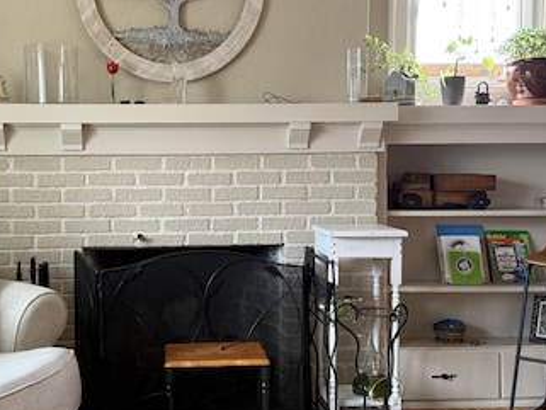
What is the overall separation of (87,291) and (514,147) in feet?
6.88

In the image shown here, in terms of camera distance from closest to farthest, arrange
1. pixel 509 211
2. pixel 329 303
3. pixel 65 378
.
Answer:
pixel 65 378
pixel 329 303
pixel 509 211

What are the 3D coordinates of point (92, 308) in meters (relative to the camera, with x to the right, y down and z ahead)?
(-0.68, 0.39, 2.75)

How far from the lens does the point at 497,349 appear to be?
3350 millimetres

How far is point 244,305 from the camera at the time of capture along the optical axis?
9.59 feet

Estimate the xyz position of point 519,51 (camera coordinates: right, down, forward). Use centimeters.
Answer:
(106, -66, 337)

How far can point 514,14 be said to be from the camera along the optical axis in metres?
3.66

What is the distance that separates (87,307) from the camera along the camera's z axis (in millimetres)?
2841

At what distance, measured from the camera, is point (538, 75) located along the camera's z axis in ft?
11.1

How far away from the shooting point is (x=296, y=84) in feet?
10.6

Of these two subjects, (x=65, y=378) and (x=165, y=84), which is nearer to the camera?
(x=65, y=378)

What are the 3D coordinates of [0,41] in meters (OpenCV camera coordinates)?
(-1.13, -0.68, 3.01)

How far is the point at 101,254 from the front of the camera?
9.95ft

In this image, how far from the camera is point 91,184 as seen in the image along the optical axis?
300 cm

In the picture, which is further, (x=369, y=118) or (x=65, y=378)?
(x=369, y=118)

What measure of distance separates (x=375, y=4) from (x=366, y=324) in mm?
1446

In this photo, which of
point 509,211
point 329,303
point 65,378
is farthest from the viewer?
point 509,211

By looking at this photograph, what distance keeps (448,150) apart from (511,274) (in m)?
0.63

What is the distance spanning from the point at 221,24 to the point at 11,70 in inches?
35.6

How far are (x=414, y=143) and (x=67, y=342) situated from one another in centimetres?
172

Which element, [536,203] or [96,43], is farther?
[536,203]

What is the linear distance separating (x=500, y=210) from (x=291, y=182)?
39.6 inches

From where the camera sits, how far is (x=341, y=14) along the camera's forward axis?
3.25 m
